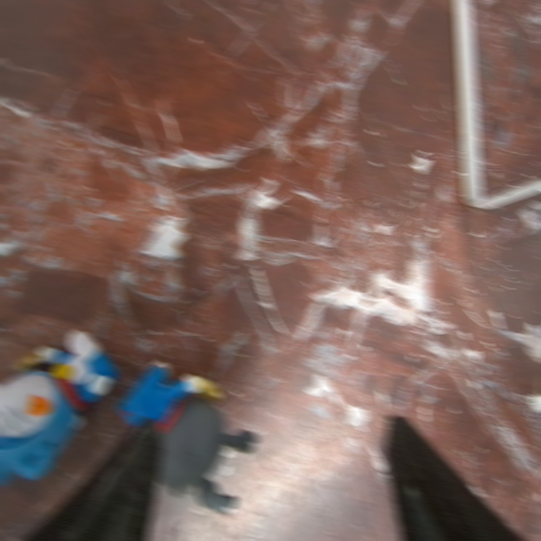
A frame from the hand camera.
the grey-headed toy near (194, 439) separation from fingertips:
3.9 cm
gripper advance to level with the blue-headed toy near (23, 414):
1.0 cm
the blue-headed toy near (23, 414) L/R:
left
